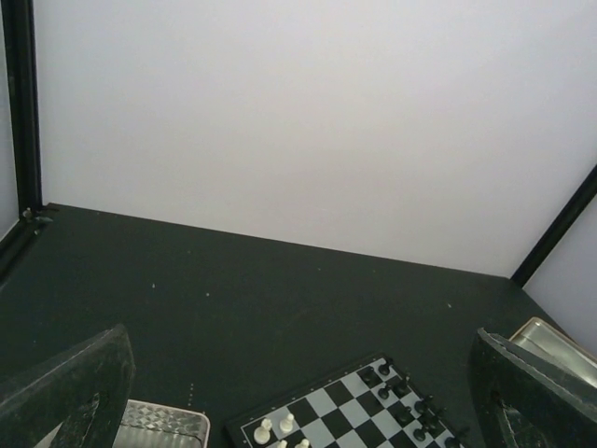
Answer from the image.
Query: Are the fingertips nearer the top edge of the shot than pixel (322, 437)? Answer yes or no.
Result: yes
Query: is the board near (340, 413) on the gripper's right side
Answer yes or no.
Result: yes
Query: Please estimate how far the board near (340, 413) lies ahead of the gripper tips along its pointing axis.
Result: 24.8 cm
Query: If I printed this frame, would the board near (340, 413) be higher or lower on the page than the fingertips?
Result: lower
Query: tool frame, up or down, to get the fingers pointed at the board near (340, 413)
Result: down
